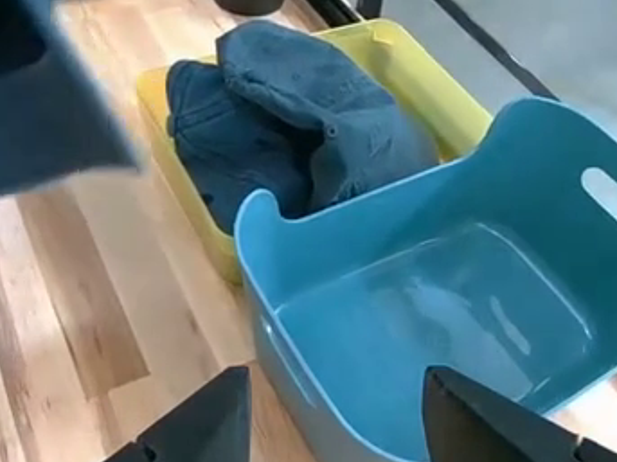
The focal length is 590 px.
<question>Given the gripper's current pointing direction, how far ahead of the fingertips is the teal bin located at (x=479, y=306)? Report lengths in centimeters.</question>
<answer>That'd be 32.0 centimeters.</answer>
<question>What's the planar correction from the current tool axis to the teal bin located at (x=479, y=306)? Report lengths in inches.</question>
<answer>The gripper should go 5.2 inches right and 4.5 inches down.</answer>
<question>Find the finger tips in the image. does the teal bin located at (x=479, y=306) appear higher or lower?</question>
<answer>In the image, the teal bin located at (x=479, y=306) appears higher than the finger tips.</answer>
